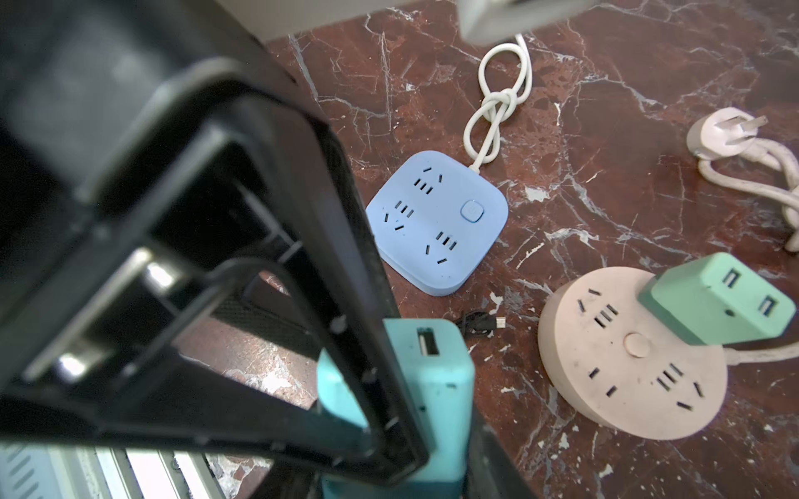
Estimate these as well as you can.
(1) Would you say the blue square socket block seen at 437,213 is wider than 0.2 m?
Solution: no
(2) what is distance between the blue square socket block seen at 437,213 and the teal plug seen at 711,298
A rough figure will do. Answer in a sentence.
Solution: Measured in 3D, the distance from the blue square socket block seen at 437,213 to the teal plug seen at 711,298 is 0.16 m.
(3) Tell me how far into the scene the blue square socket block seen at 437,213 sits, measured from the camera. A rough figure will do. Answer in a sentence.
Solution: From the viewpoint of this photo, the blue square socket block seen at 437,213 is 0.22 m away.
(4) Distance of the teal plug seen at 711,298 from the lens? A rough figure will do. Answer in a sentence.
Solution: The camera's distance to the teal plug seen at 711,298 comes out to 0.15 m.
